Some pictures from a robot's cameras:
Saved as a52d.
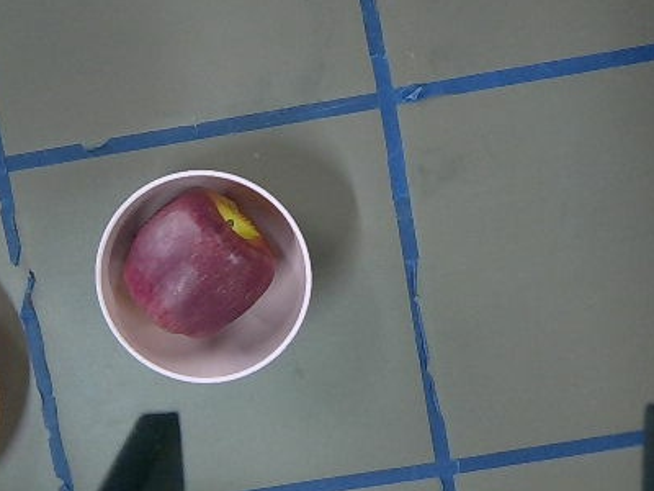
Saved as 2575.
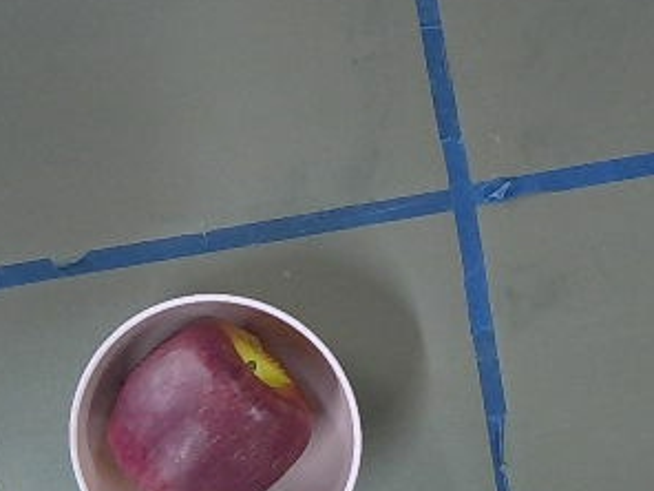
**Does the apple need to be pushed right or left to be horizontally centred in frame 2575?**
right

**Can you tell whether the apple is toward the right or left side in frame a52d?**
left

